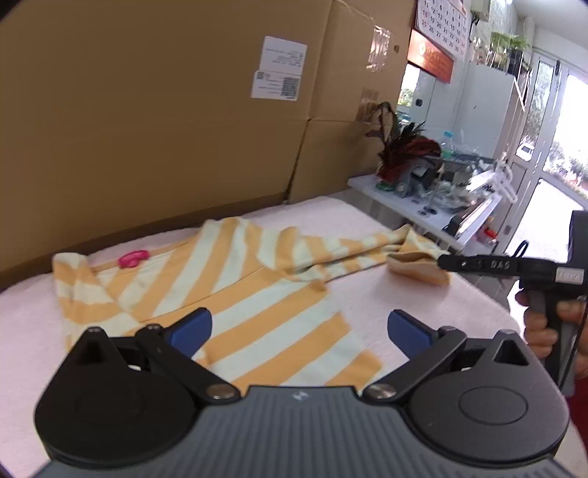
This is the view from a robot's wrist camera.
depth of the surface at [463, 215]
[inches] It's 21.0 in away.
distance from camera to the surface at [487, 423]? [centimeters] The surface at [487, 423] sits about 4.2 cm away.
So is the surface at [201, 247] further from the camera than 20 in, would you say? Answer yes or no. No.
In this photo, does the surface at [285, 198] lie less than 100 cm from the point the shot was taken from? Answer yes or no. Yes.
